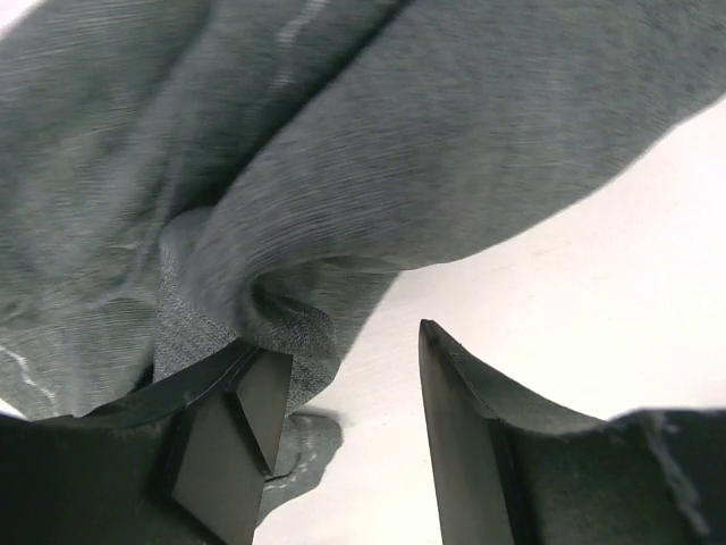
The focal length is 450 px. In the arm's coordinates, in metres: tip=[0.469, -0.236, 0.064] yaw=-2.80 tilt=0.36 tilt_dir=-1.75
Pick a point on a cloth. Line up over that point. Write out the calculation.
Cloth: at (402, 130)
Going straight down, the gripper lands at: (347, 307)
Gap right in the picture ≈ 0.016 m
Gap up in the picture ≈ 0.060 m
Picture right, in the arm's axes = (cos(yaw), sin(yaw)) = (cos(-2.80), sin(-2.80)) = (-0.942, -0.335)
Picture up, in the arm's axes = (-sin(yaw), cos(yaw)) = (0.335, -0.942)
Move = gap right × picture right + gap up × picture up = 0.016 × (-0.942, -0.335) + 0.060 × (0.335, -0.942) = (0.005, -0.062) m
Target = tip + move = (0.469, -0.236) + (0.005, -0.062) = (0.474, -0.298) m
Distance to move = √(0.005² + (-0.062)²) = 0.062 m
Lined up to begin with (within 0.02 m)? 0.062 ≥ 0.02, so no
